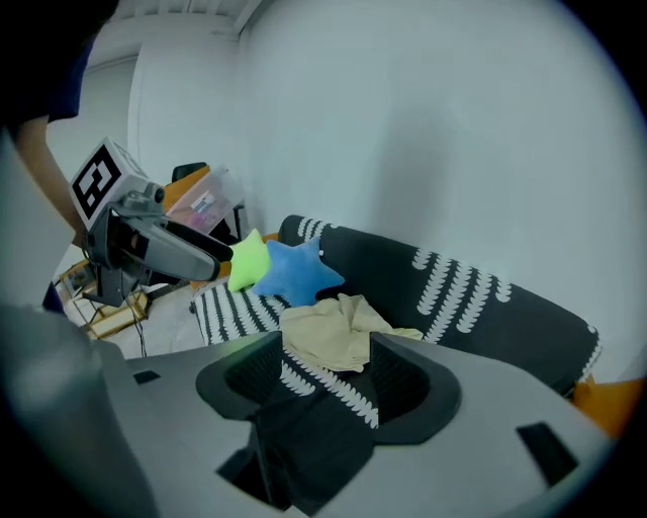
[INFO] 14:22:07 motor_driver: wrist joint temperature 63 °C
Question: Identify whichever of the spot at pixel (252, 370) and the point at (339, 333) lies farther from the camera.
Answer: Of the two, the spot at pixel (252, 370) and the point at (339, 333), the farther is the point at (339, 333).

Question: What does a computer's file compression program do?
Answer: It makes files smaller so they take up less storage space.

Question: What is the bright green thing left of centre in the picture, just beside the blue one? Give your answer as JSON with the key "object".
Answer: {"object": "star-shaped cushion"}

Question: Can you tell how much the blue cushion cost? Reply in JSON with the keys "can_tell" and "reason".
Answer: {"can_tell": false, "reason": "no price is visible in the photo"}

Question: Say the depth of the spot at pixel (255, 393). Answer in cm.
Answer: The spot at pixel (255, 393) lies at roughly 6.3 cm from the camera.

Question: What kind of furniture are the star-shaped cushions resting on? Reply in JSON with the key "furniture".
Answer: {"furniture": "sofa"}

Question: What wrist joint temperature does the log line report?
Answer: 63 °C

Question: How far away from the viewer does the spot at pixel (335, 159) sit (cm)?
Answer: From the look of it, the spot at pixel (335, 159) is 56.8 cm from the camera.

